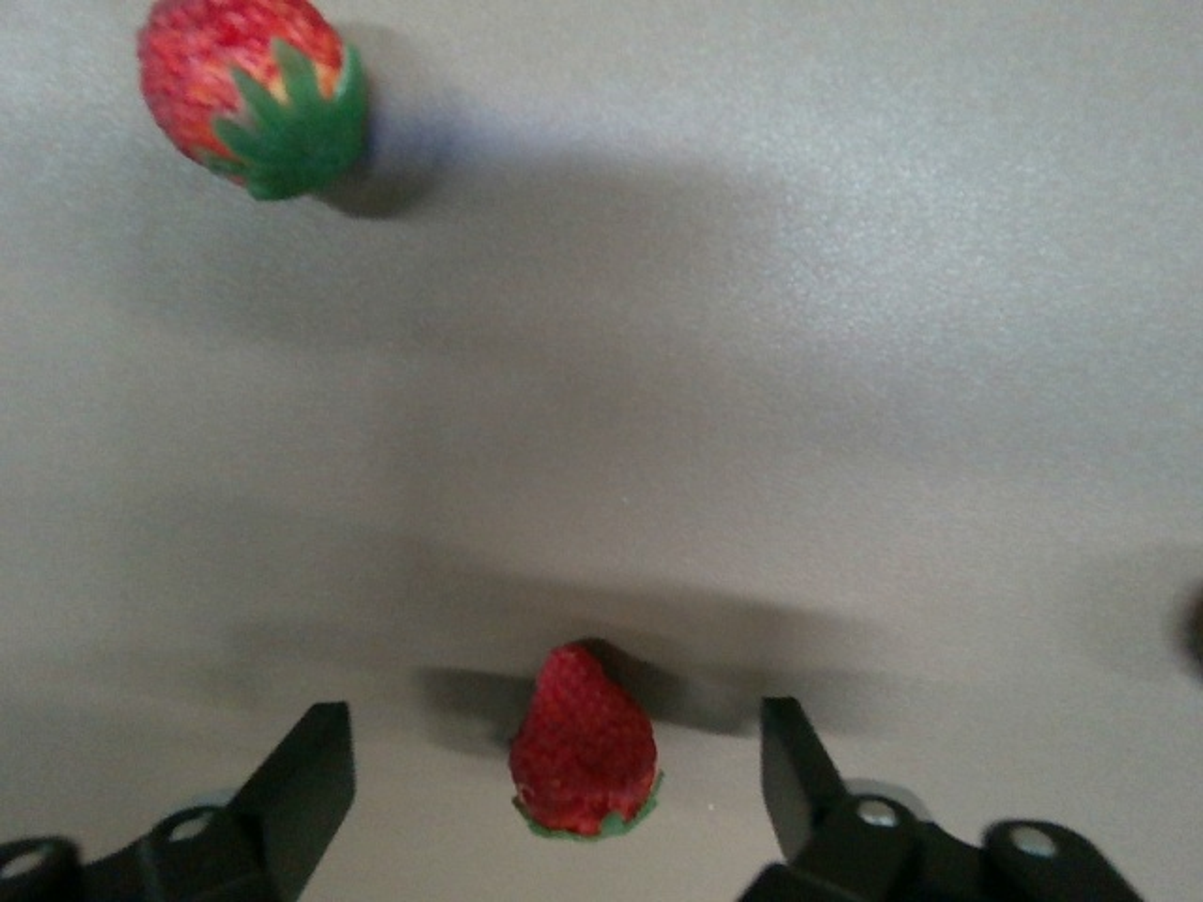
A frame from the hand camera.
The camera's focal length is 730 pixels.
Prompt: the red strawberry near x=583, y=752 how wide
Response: approx. 2.8 cm

